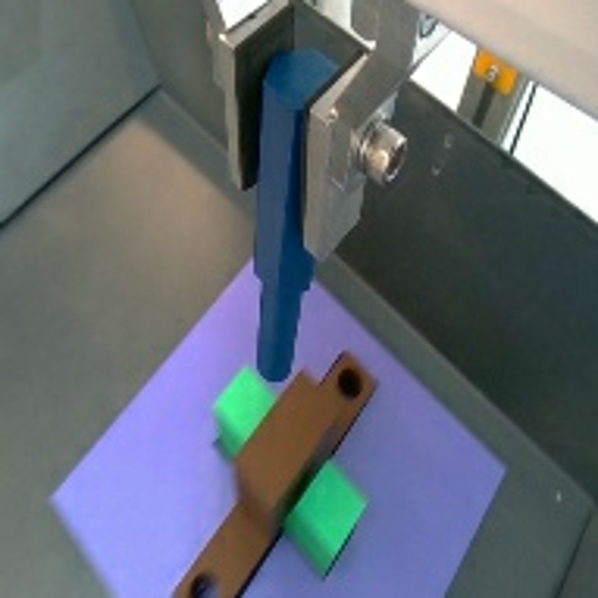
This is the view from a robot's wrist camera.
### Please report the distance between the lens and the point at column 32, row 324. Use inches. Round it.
17

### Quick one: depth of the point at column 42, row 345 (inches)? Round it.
17

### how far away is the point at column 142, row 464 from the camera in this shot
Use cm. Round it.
34

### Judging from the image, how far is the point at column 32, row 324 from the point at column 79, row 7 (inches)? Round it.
10

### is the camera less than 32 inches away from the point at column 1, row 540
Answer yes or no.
yes

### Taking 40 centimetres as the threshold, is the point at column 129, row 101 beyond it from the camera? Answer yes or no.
yes

